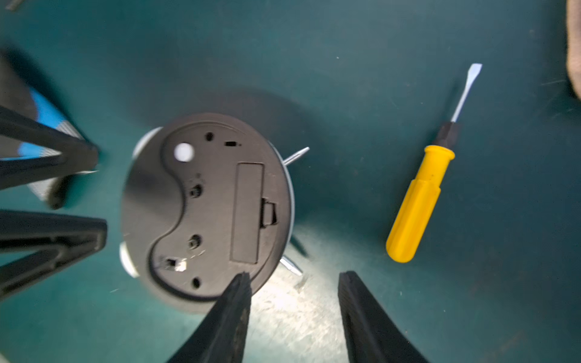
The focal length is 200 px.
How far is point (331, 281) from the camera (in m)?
0.165
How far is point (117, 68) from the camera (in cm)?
22.7
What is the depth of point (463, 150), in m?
0.158
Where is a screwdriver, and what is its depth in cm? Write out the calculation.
Pixel: (422, 194)
Opposite edges: (395, 260), (477, 63)
Size in pixels = √((477 - 395)² + (260 - 63)²) = 213 px
Real size ≈ 15.4 cm
Depth = focal length · real size / size in pixels = 200 · 15.4 / 213 = 14.5 cm
